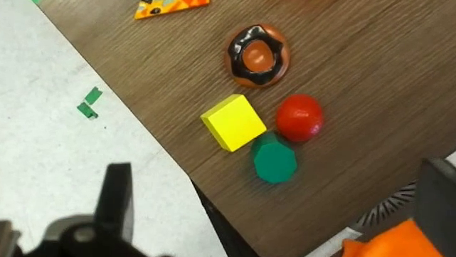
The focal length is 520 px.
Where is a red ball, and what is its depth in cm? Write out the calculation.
Pixel: (298, 119)
Endpoints: (299, 94), (299, 142)
Apparent size = 142 - 94 = 48 px
Actual size: about 4.4 cm
Distance = focal length * actual size / apparent size = 520 * 4.4 / 48 = 47.7 cm
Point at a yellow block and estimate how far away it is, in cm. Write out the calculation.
Pixel: (231, 121)
Endpoints: (219, 102), (247, 143)
Apparent size = sqrt((247 - 219)^2 + (143 - 102)^2) = 50 px
Actual size: about 4.6 cm
Distance = focal length * actual size / apparent size = 520 * 4.6 / 50 = 47.8 cm
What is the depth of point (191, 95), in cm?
50.3
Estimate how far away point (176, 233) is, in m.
1.303
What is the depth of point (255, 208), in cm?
53.0
